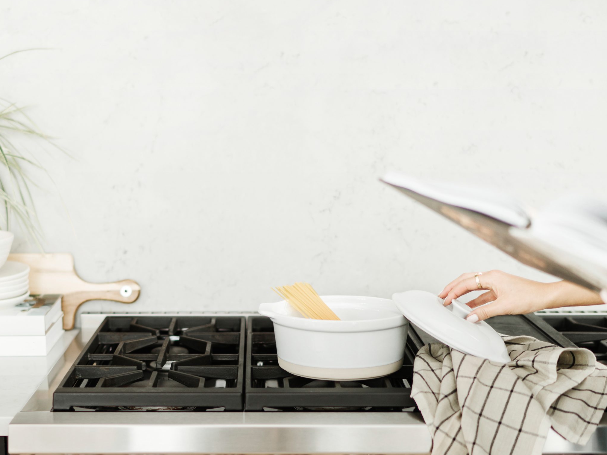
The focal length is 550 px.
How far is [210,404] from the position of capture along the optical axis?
87cm

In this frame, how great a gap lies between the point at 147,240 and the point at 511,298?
0.83 metres

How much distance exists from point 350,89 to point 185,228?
518 millimetres

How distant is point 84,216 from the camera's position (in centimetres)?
132

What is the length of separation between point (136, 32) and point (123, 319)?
66cm

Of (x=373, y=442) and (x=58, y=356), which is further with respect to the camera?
(x=58, y=356)

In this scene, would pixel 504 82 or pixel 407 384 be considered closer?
pixel 407 384

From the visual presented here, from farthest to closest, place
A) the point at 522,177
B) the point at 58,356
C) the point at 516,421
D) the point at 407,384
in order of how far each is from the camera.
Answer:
1. the point at 522,177
2. the point at 58,356
3. the point at 407,384
4. the point at 516,421

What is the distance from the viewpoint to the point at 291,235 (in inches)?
53.4

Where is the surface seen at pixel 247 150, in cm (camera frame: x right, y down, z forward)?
(-13, -18, 132)

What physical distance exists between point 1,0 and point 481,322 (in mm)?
1233

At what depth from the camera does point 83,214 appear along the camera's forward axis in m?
1.32

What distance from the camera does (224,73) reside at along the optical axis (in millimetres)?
1290

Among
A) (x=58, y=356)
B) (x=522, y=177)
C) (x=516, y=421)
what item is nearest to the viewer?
(x=516, y=421)

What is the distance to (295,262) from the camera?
1.37 metres

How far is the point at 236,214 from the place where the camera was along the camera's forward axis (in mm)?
1340

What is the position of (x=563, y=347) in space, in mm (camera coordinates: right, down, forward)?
(481, 221, 1020)

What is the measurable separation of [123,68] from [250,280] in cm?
58

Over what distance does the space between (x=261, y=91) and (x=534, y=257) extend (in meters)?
0.87

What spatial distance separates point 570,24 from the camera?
4.33 ft

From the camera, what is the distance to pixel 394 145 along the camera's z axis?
1.33 metres

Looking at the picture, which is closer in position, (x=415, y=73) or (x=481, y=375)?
(x=481, y=375)

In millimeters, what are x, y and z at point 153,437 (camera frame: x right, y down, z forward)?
(-222, 312, 823)
